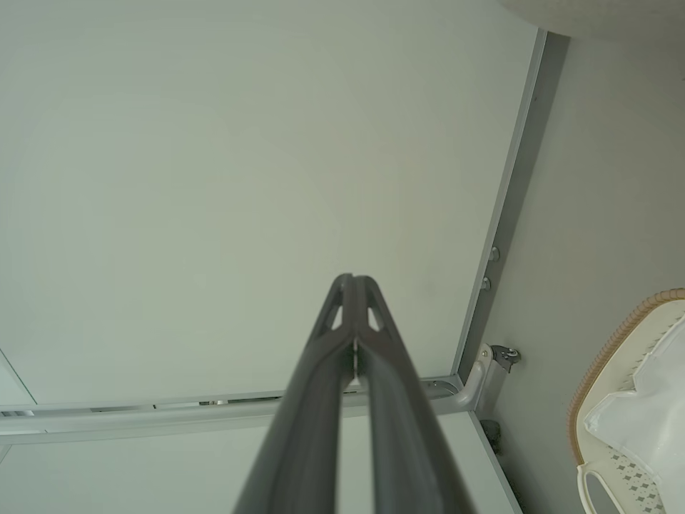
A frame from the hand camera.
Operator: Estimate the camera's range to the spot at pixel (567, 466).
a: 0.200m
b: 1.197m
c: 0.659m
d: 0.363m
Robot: c: 0.659m
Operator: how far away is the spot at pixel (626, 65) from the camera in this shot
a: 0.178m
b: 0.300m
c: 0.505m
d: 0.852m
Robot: c: 0.505m
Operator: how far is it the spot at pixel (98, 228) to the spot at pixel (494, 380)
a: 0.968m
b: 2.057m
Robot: a: 0.968m
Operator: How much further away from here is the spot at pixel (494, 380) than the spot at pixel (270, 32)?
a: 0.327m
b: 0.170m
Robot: a: 0.327m
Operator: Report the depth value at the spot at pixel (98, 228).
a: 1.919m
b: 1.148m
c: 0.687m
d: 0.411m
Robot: c: 0.687m
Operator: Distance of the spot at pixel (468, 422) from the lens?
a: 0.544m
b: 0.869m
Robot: b: 0.869m
